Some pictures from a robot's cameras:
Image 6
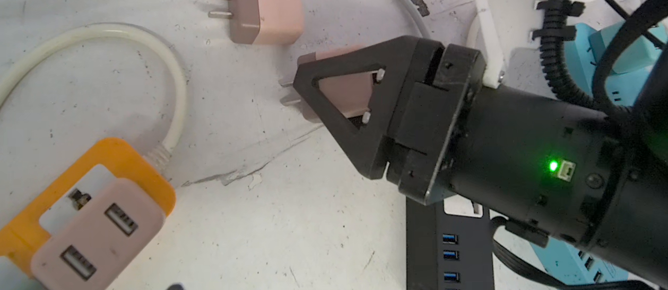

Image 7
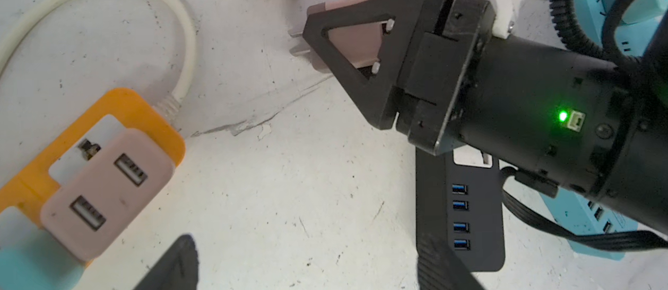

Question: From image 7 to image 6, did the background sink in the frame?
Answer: yes

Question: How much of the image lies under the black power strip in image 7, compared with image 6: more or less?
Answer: more

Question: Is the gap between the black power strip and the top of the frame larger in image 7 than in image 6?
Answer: no

